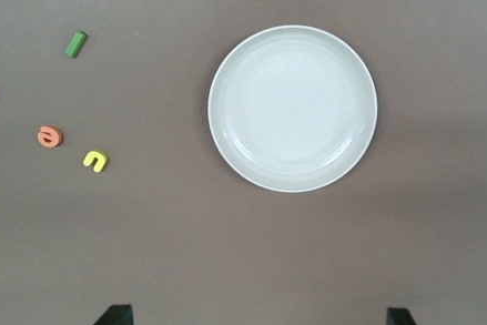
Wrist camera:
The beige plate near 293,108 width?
Maybe 198 millimeters.

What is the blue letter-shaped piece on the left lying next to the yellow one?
It's orange, not blue.

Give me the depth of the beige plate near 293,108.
About 520 millimeters from the camera.

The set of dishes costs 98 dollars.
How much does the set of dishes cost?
The set of dishes costs 98 dollars.

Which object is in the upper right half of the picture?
It is a round, pale plate.

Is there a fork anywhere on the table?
No, there is no fork in view.

